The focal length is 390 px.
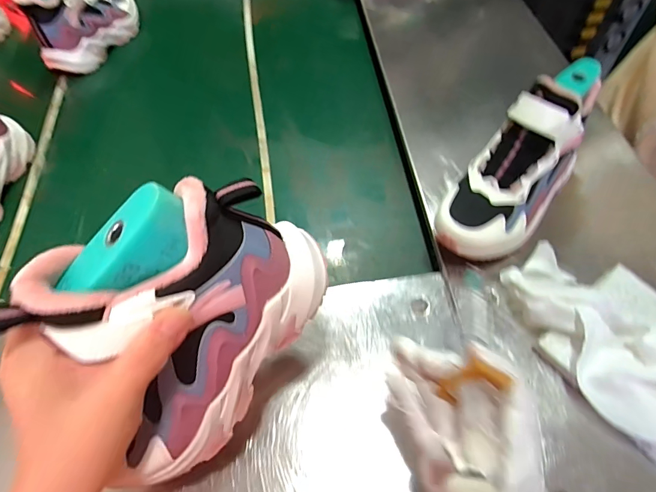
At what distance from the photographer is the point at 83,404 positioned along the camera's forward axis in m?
0.219

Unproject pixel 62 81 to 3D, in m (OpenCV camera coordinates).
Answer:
(-0.432, -0.270, 0.683)

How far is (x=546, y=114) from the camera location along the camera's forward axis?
343 mm

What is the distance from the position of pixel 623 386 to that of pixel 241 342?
0.313m

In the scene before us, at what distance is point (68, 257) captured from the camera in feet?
0.755

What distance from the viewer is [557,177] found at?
40.9 centimetres

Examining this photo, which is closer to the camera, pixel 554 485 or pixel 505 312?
pixel 554 485

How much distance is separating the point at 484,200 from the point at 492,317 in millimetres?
120

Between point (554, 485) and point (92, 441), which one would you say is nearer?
point (92, 441)

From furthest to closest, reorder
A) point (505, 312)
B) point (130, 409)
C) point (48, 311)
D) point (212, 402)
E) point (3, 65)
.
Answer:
point (3, 65) > point (505, 312) > point (212, 402) > point (130, 409) > point (48, 311)

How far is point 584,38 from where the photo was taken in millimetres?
1348

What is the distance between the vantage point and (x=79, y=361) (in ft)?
0.745

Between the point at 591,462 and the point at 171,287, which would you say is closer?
the point at 171,287

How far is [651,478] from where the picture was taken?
0.976ft

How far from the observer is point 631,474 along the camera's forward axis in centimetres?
30.0

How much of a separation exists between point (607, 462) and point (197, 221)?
36.7 cm

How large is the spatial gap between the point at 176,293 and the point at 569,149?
15.54 inches

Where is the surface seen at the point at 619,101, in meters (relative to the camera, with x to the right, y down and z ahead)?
(0.434, -0.216, 0.546)

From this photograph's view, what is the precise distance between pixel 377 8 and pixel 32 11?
1.949 feet

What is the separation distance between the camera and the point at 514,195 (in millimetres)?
379

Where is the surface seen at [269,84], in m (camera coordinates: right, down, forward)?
(-0.095, -0.269, 0.665)

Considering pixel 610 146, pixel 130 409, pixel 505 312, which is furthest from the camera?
pixel 610 146

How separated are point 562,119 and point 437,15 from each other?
0.838m
